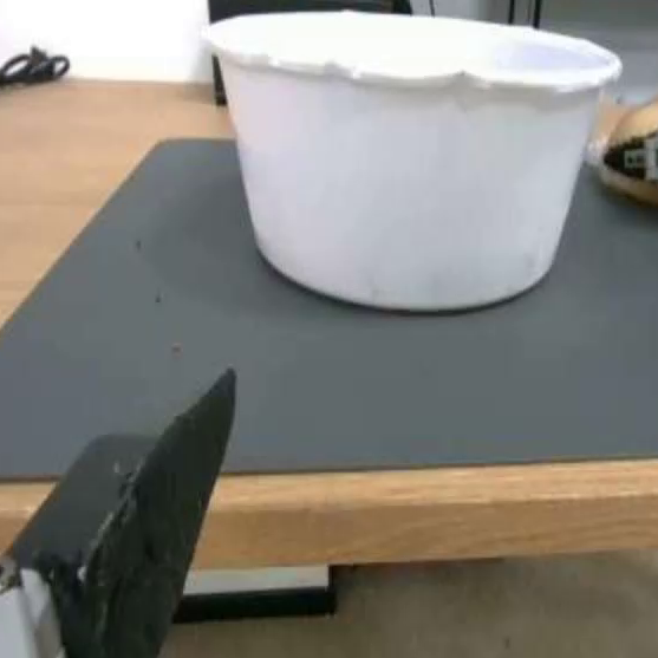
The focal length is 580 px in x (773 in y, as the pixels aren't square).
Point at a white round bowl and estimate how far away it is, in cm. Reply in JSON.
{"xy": [411, 144], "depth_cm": 27.0}
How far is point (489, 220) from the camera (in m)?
0.301
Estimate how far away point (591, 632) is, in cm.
119.6
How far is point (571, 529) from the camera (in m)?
0.234
